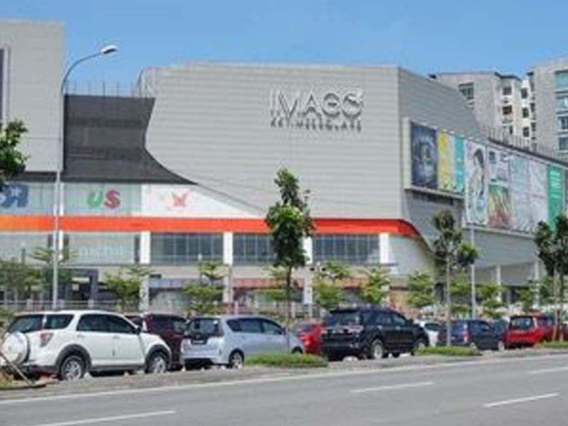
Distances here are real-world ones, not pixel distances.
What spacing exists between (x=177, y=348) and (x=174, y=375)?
4409 mm

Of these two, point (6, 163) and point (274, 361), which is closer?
point (6, 163)

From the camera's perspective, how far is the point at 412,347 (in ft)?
104

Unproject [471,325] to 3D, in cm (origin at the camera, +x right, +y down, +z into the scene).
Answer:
(759, 458, 4050)

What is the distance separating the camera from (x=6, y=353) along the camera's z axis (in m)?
20.6

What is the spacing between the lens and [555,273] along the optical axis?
148 ft

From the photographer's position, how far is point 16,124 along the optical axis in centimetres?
2070

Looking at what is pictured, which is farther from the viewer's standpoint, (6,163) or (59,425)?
(6,163)

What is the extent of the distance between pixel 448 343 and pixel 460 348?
3.76 metres

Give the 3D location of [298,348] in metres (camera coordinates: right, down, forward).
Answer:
(0.41, 3.86, 28.50)

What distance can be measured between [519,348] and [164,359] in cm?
2101

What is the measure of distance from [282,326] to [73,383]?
10611mm

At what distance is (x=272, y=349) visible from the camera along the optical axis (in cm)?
2747

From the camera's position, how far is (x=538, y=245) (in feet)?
144

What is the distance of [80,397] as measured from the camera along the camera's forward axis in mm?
17500

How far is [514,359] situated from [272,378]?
10.6 meters

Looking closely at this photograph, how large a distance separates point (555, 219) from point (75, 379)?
3065 cm

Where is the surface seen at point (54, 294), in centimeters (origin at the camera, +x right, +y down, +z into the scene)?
(-1019, 361, 4441)

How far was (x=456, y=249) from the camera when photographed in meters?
39.2

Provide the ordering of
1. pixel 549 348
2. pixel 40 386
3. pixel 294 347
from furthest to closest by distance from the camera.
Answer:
pixel 549 348 > pixel 294 347 > pixel 40 386

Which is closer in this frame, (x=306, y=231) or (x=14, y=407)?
(x=14, y=407)

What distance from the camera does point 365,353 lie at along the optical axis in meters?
30.1

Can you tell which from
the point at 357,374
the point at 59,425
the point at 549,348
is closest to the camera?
the point at 59,425
